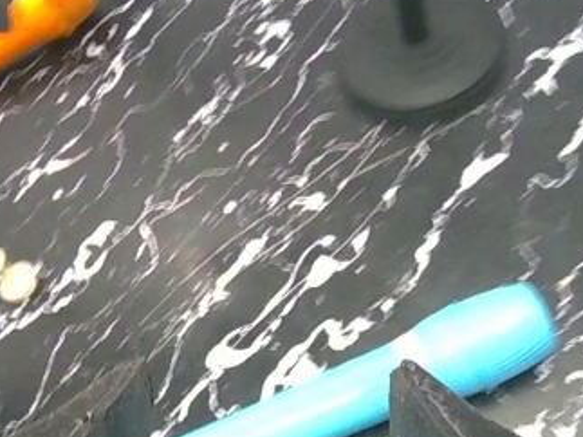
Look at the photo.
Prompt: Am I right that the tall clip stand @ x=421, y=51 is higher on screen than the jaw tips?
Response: Yes.

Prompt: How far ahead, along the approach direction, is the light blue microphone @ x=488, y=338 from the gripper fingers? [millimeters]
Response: 112 millimeters in the pointing direction.

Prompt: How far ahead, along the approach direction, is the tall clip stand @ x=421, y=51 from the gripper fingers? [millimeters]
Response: 314 millimeters in the pointing direction.

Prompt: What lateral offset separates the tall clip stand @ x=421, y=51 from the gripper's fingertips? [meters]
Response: About 0.092 meters to the right, I think.

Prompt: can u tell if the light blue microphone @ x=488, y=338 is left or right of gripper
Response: Right, no doubt.

